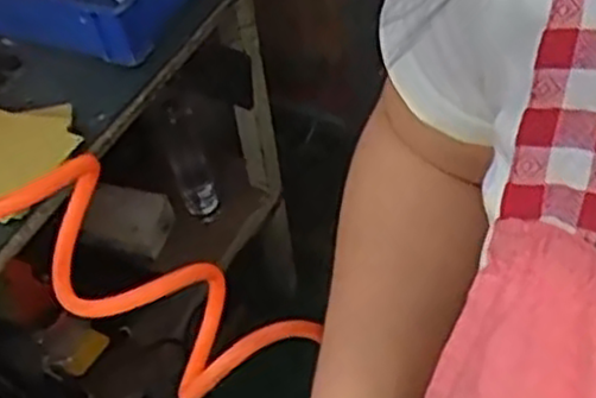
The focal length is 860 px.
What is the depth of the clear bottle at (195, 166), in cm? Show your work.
Edge pixels: (168, 101), (209, 219)
Real size ≈ 19.4 cm
Size in the image = sqrt((209 - 168)^2 + (219 - 101)^2) = 125 px
Distance from the camera = focal length * real size / size in the image = 860 * 19.4 / 125 = 133.5 cm
